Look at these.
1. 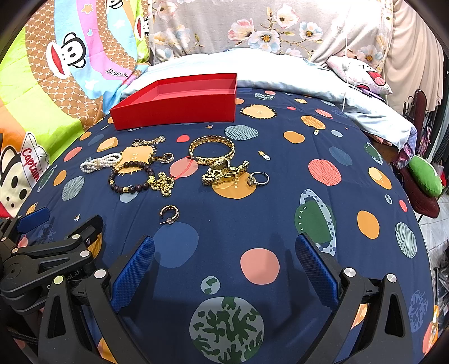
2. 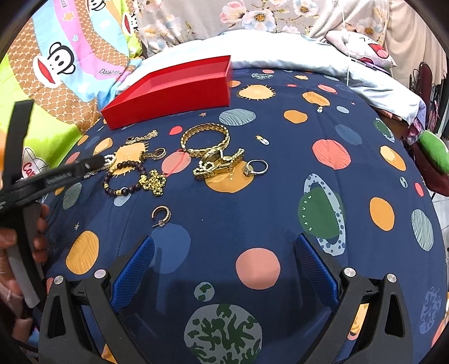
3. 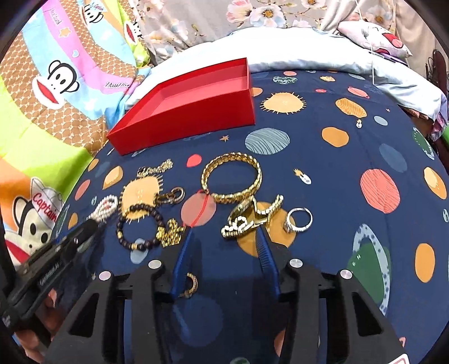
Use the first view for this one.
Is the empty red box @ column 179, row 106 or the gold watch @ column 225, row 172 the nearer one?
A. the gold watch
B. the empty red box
A.
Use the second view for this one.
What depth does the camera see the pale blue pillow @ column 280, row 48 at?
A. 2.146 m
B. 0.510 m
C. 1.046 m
B.
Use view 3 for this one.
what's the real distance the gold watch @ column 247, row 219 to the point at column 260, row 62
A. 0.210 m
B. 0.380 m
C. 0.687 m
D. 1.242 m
B.
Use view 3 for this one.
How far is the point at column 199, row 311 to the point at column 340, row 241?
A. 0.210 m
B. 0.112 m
B.
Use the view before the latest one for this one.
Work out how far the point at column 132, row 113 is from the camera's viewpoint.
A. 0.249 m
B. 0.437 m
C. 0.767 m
A.
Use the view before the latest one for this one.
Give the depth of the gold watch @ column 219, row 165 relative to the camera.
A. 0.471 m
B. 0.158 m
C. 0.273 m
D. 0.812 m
B.
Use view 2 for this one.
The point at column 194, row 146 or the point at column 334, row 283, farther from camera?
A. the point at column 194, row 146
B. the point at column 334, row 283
A.
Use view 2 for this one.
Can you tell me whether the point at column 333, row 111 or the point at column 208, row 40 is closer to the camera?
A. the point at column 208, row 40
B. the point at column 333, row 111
B.
